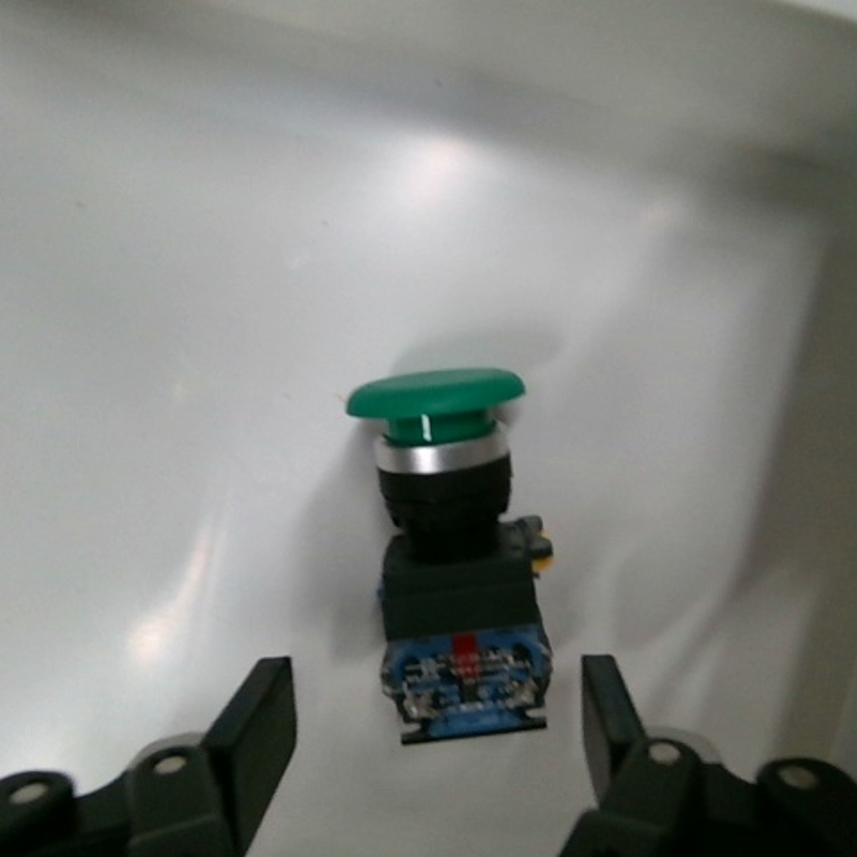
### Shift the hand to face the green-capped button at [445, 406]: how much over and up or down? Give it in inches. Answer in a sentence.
Centering the claw on the green-capped button at [445, 406] means moving it 0.1 inches right and 2.6 inches up.

